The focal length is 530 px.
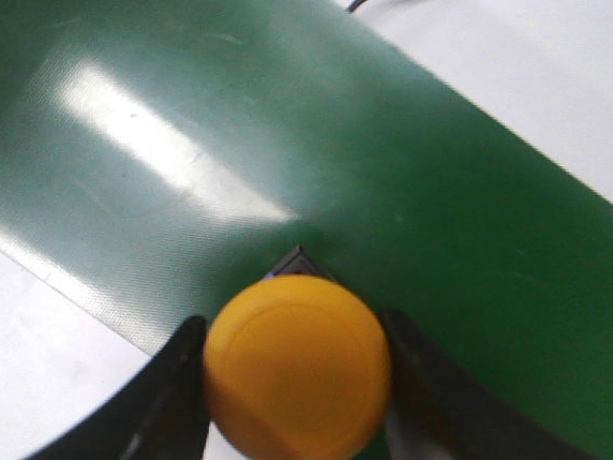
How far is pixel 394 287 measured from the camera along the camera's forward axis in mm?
202

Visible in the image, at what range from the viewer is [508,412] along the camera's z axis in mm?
77

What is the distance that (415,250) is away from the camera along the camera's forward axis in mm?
202

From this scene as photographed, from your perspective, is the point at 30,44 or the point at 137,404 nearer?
the point at 137,404

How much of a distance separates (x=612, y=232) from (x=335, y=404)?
0.160 m

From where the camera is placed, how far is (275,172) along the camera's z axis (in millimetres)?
202

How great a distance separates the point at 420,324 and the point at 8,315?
0.663ft

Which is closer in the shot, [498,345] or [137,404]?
[137,404]

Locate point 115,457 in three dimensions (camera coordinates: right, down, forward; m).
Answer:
(-0.024, 0.028, 0.066)

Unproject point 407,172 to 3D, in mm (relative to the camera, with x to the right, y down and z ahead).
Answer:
(39, -22, 203)

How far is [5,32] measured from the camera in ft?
0.647

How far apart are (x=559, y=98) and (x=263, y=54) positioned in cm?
17.0

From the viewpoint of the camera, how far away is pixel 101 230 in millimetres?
198

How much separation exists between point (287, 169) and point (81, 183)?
7.8 cm

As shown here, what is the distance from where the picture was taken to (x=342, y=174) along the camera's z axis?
203mm

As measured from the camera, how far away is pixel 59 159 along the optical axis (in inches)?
7.79

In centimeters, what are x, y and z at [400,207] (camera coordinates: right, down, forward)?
(3.6, -0.9, 20.2)

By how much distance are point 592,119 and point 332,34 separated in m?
0.162

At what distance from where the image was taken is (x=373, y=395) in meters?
0.096

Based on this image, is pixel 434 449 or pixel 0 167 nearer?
pixel 434 449

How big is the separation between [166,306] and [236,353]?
0.111 meters
